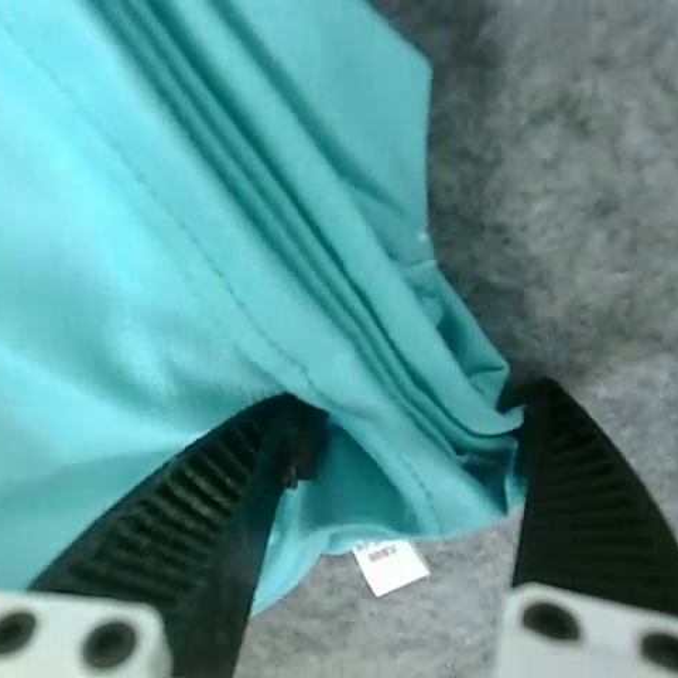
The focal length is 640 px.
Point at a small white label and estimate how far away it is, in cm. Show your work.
Location: (384, 564)
Edges: (363, 574), (416, 551)
Size in the image = sqrt((416 - 363)^2 + (574 - 551)^2) = 58 px
Physical size: about 1.4 cm
Depth = focal length * physical size / size in the image = 640 * 1.4 / 58 = 15.4 cm
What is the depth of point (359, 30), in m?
0.085
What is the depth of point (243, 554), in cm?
9.9
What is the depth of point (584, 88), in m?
0.088
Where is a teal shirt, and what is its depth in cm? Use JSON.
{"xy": [81, 254], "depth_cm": 10.7}
